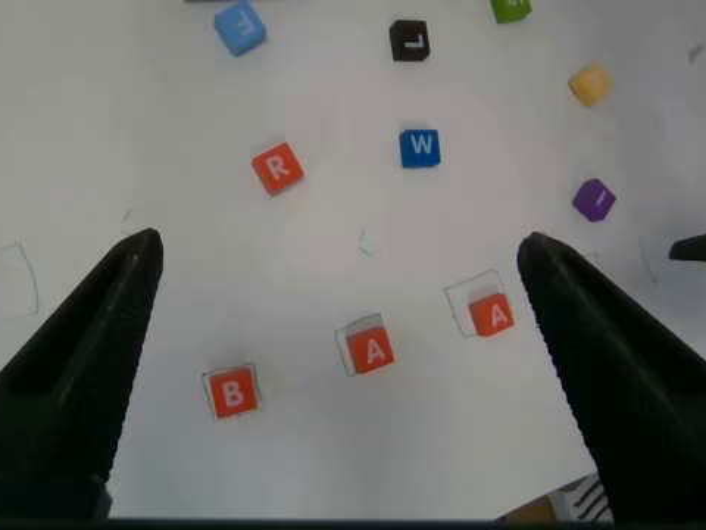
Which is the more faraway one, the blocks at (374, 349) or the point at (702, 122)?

The point at (702, 122)

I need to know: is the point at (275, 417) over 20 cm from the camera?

Yes

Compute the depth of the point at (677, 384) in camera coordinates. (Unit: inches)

3.5 in

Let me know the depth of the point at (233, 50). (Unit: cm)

36.3 cm

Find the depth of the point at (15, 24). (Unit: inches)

12.3 in

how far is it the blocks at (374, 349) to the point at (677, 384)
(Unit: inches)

11.7 in

